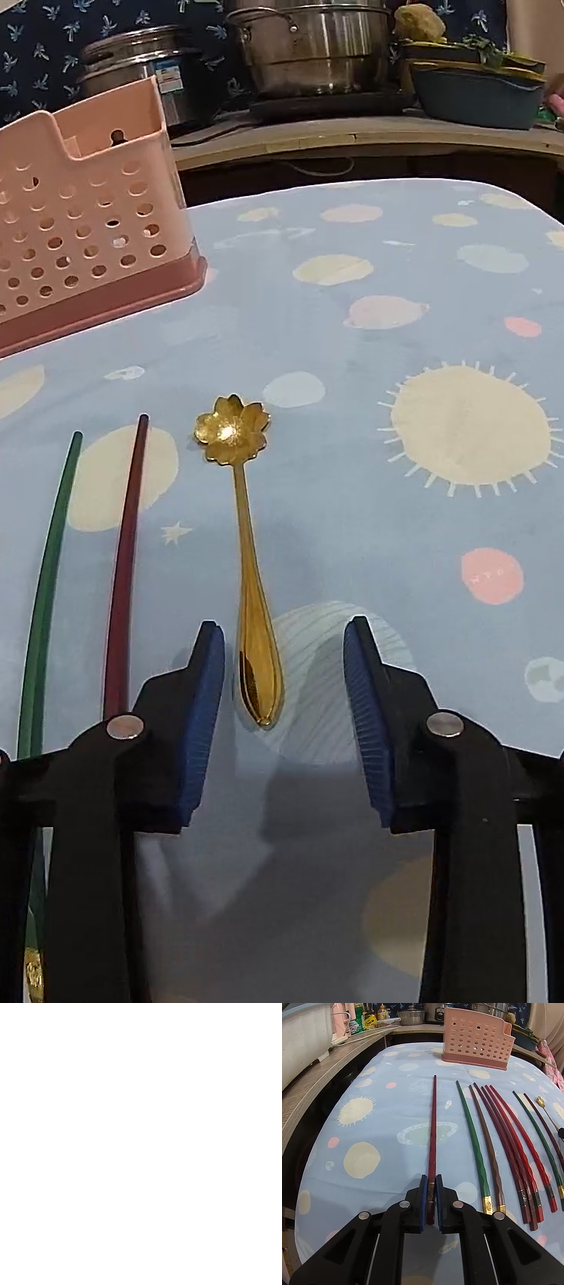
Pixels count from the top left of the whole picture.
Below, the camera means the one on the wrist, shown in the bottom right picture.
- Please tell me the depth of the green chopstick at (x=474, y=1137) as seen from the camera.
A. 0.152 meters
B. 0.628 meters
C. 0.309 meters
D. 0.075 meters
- A. 0.152 meters
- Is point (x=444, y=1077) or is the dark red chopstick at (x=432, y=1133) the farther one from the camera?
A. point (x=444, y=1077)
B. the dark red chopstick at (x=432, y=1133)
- A. point (x=444, y=1077)
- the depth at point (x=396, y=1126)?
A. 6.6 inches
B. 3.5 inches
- A. 6.6 inches
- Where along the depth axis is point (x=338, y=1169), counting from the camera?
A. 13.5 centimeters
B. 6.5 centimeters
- A. 13.5 centimeters
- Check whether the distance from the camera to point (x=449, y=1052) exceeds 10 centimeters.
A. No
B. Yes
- B. Yes
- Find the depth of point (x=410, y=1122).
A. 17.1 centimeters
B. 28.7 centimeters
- A. 17.1 centimeters
